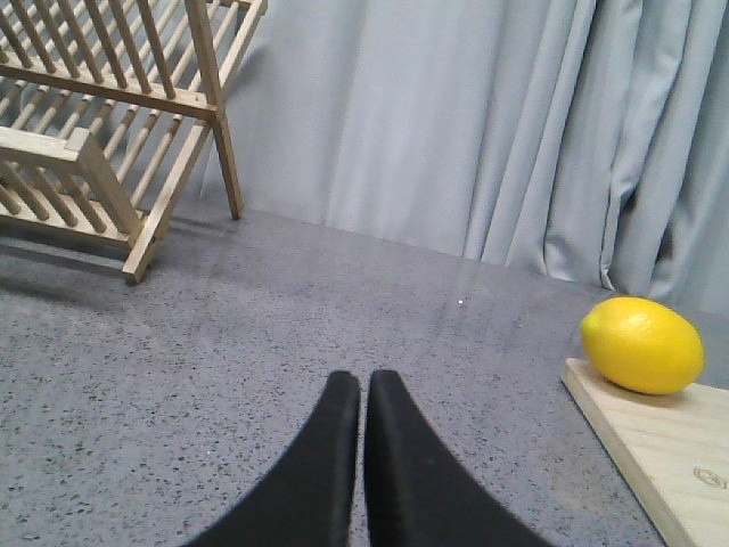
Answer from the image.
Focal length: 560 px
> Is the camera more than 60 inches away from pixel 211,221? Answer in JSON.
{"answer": false}
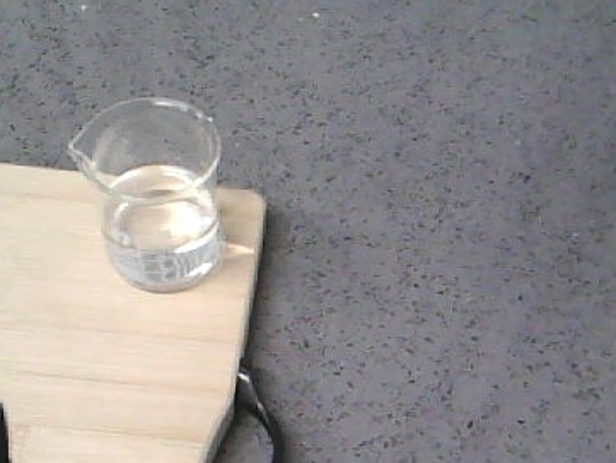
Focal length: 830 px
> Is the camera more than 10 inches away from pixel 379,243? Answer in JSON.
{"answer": true}
